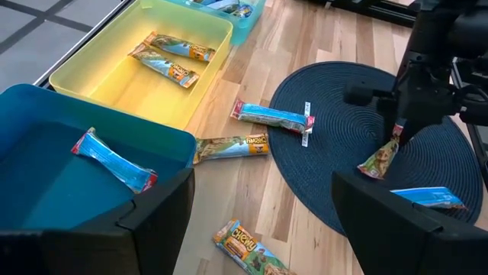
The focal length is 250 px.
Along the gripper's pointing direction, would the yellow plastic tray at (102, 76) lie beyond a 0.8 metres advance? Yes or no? No.
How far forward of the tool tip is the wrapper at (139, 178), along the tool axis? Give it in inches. About 7.5 inches.
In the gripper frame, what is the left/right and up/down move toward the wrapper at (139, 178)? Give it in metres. 0.150 metres left; 0.104 metres down.
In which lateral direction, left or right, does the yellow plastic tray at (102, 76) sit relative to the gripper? Left.
